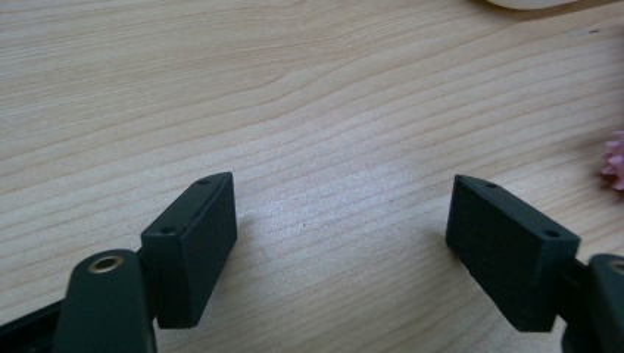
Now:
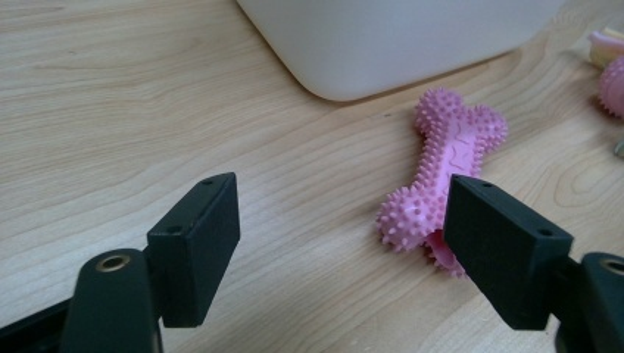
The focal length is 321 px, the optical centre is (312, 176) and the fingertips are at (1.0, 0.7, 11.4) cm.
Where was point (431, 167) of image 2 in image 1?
out of view
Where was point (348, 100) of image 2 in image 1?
[537, 9]
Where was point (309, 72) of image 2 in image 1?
out of view
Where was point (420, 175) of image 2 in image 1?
out of view
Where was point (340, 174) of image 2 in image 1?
[531, 98]
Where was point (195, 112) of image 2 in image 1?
[338, 20]
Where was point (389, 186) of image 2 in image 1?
[607, 118]
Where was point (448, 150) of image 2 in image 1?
out of view
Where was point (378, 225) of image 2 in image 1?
[607, 169]
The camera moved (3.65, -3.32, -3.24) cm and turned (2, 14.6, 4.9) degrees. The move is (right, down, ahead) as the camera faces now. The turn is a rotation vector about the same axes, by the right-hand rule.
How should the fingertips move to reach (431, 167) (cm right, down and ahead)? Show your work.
Match in image 1: out of view, so can't triangulate
Depth by eye ≈ 17.0 cm
Right of the camera = (x − centre x) × depth ÷ focal length = (431 − 312) × 17.0 ÷ 321 = 6.3 cm
Down from the camera = (y − centre y) × depth ÷ focal length = (167 − 176) × 17.0 ÷ 321 = -0.5 cm
Offset = (right, down, depth) − fingertips = (6.3, -0.5, 17.0) − (1.0, 0.7, 11.4) = (5.3, -1.2, 5.6) cm
Would the fingertips close on that exact spot? no
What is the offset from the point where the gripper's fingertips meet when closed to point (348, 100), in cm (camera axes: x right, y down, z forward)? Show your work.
Match in image 1: (537, 9)
Lens distortion: small
With the camera's turn undone = (537, 9) rotated by (-2, -14.6, -4.9) degrees = (417, 29)
Disparity in y = 29 − 100 = -71 px
Pixels from centre = 29 − 176 = -147 px
Depth = (focal length × move down − pixels from centre × move ahead) ÷ disparity = (321 × (-3.32) − (-147) × (-3.24)) ÷ (-71) = (-1065.72 − 476.28) ÷ (-71) = -1542 ÷ (-71) = 21.7 cm
Right of the camera = (x − centre x) × depth ÷ focal length = (348 − 312) × 21.7 ÷ 321 = 2.4 cm
Down from the camera = (y − centre y) × depth ÷ focal length = (100 − 176) × 21.7 ÷ 321 = -5.1 cm
Offset = (right, down, depth) − fingertips = (2.4, -5.1, 21.7) − (1.0, 0.7, 11.4) = (1.4, -5.8, 10.3) cm
Would the fingertips close on that exact spot? no
